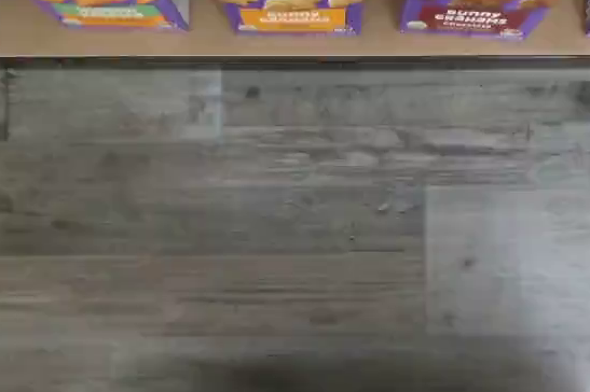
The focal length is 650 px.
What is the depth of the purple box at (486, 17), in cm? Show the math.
Physical size ≈ 14.0 cm
Edge pixels: (400, 17), (543, 17)
Apparent size = 543 − 400 = 143 px
Depth = focal length × physical size / apparent size = 650 × 14.0 / 143 = 63.6 cm
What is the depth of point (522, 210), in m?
0.79
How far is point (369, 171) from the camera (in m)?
0.79
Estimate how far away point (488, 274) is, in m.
0.79
